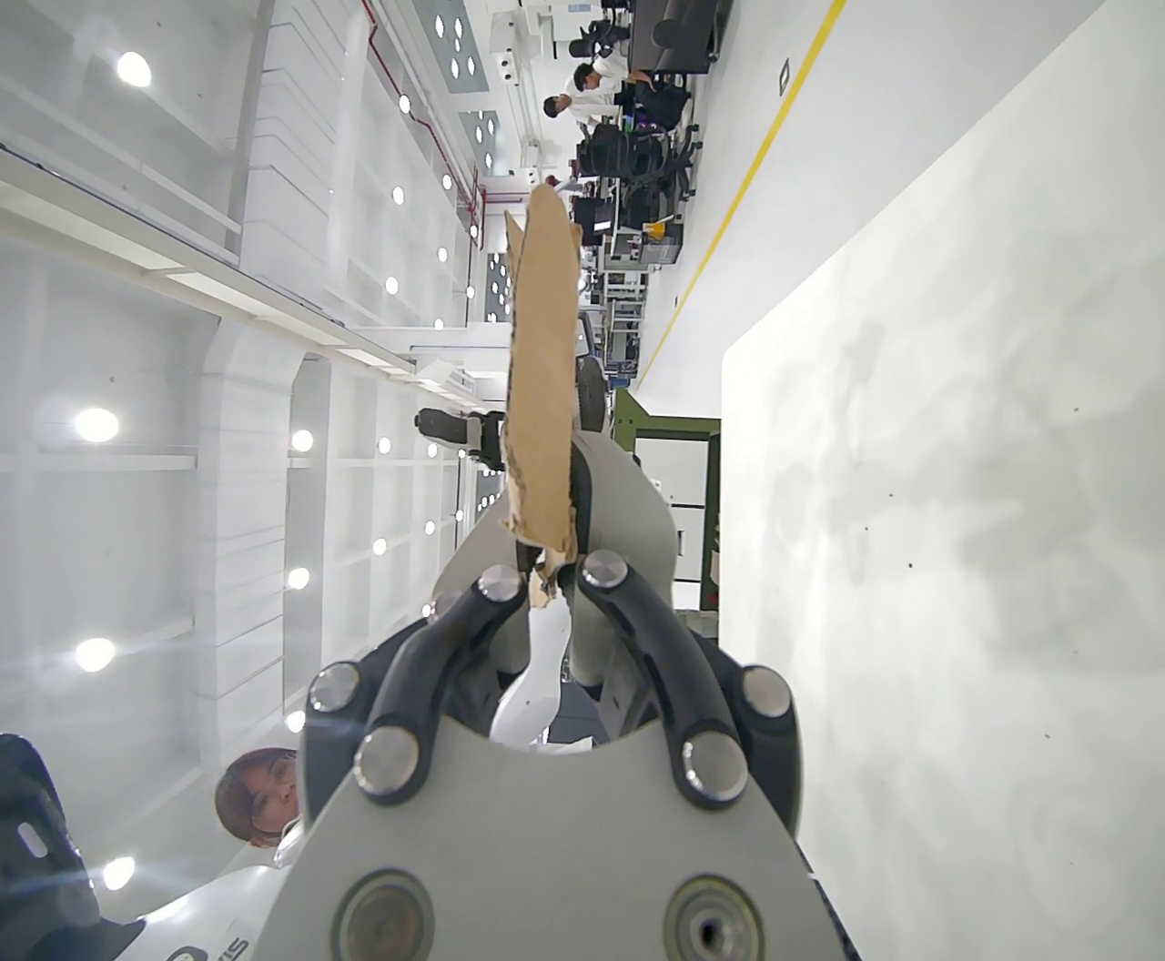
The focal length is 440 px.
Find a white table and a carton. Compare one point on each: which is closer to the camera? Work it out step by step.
White table: at (957, 546), depth: about 24.8 cm
Carton: at (541, 362), depth: about 10.2 cm
Compare the depths: 10.2 < 24.8
Closer: carton
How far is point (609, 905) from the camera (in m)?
0.044
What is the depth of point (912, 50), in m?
1.027
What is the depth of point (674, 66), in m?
2.261
